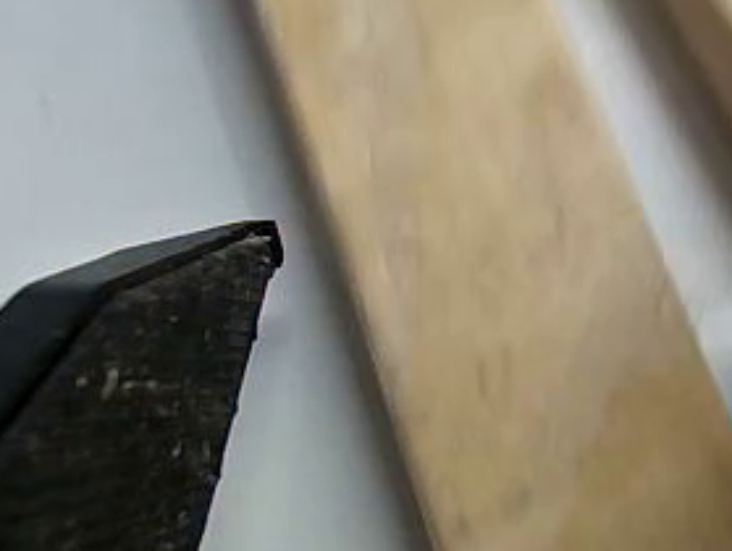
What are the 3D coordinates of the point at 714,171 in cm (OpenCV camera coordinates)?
(5.2, -1.5, 11.0)

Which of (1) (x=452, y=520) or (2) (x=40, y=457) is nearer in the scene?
(2) (x=40, y=457)

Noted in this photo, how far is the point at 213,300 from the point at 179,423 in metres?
0.013

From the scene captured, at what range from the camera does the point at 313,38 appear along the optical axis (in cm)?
10.7

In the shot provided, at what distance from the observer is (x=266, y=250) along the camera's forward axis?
0.099m

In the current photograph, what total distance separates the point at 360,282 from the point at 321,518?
0.100 ft

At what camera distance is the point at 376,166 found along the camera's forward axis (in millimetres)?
102

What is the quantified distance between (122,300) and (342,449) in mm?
43

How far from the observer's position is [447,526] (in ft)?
0.308

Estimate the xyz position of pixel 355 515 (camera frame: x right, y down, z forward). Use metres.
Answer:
(-0.001, 0.030, 0.107)

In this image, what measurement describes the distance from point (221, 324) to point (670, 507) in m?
0.053

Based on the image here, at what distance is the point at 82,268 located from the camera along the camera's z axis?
81 mm

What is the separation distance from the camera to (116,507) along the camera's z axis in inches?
2.95

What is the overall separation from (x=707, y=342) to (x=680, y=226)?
0.056 feet

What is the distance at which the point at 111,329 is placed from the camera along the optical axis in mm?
73

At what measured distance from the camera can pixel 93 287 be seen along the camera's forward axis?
7.5cm

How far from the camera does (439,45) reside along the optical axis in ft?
0.336

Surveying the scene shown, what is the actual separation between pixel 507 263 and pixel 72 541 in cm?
5.2

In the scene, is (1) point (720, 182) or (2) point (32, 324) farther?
(1) point (720, 182)

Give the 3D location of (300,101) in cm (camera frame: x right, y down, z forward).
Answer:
(-0.8, -2.3, 10.6)

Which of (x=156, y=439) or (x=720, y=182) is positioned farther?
(x=720, y=182)
